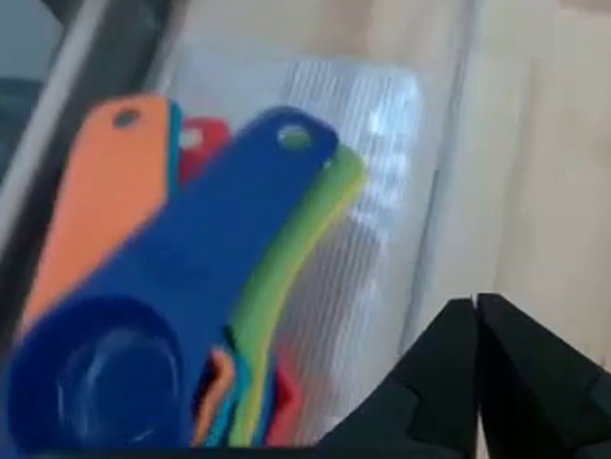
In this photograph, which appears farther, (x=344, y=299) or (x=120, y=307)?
(x=344, y=299)

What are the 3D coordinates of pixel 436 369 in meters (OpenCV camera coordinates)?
(0.016, 0.017, 0.074)

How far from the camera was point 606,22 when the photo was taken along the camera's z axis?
270 mm

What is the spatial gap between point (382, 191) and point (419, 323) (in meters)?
0.058

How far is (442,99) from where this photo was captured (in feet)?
0.894

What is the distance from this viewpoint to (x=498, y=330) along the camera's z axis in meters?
0.086

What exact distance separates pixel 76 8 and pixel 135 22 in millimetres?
28

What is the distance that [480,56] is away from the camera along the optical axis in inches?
10.85

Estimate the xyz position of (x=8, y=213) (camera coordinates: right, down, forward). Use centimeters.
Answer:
(-12.2, -0.7, 28.5)

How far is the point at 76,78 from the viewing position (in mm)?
297

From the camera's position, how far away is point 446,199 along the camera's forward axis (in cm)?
25.9

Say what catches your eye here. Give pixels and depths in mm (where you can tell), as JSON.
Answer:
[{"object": "measuring cups", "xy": [159, 342], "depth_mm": 188}, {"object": "clear basket", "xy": [465, 35]}]

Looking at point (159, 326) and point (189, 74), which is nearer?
point (159, 326)

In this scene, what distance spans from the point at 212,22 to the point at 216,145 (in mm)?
105

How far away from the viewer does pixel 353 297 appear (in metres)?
0.253

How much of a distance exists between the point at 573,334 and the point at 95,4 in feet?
0.846

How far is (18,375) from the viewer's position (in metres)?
0.185

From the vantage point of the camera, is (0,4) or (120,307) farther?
(0,4)
